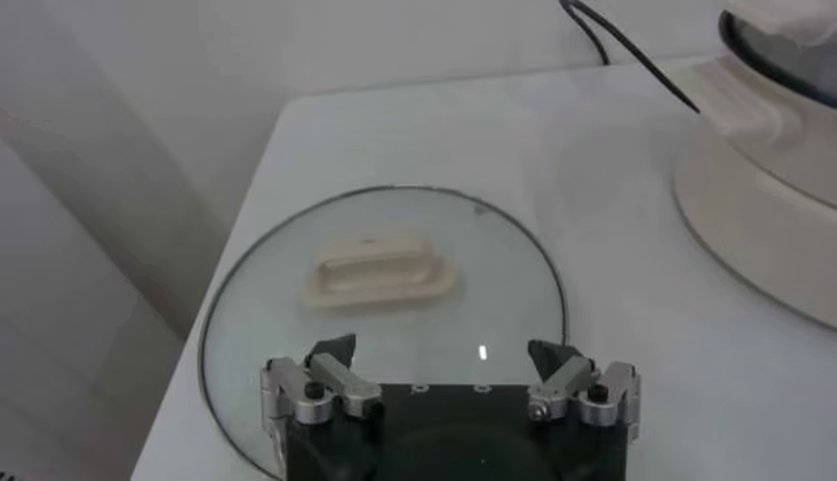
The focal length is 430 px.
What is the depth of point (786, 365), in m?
0.28
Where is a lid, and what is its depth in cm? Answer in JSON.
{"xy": [446, 294], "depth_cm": 33.9}
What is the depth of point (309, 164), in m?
0.49
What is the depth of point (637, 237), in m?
0.37
